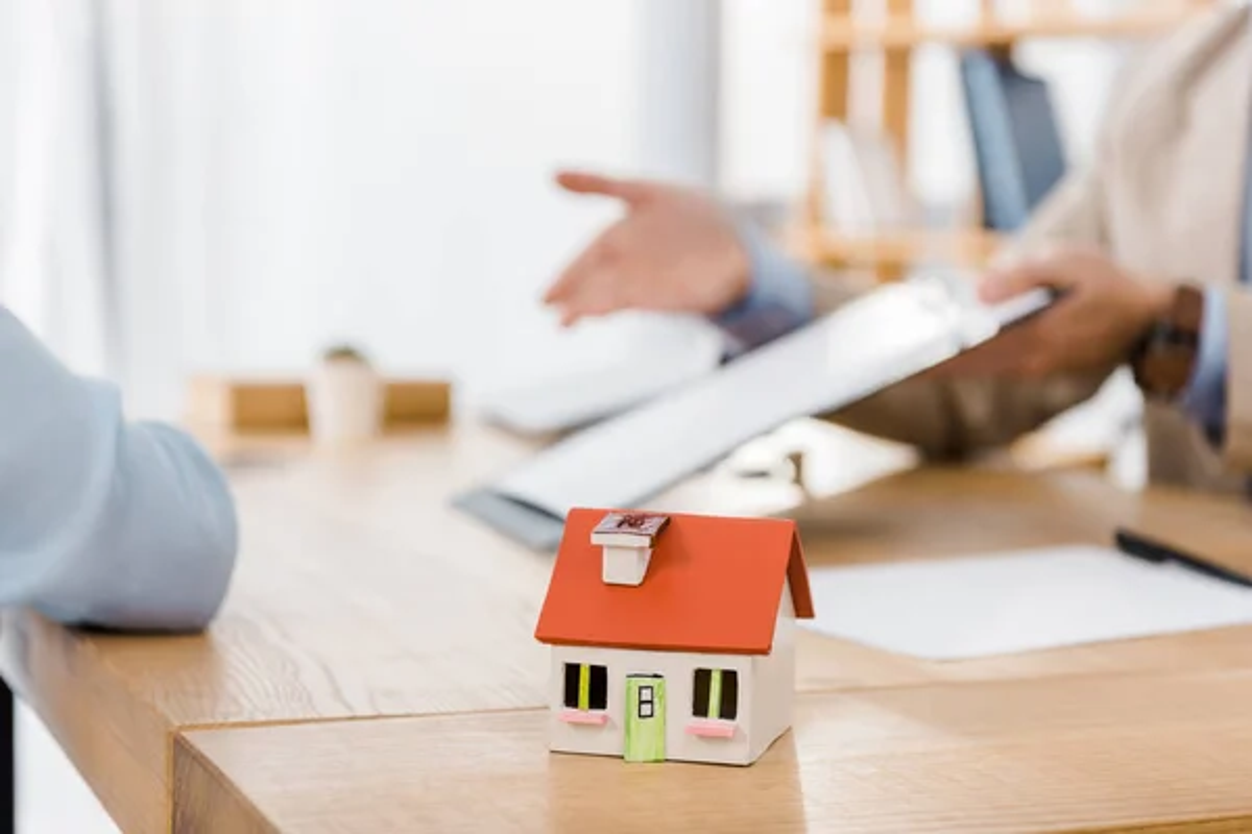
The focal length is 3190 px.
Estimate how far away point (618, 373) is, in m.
2.320
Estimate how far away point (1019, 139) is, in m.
3.962
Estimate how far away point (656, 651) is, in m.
1.142
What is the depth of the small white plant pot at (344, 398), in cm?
230.1
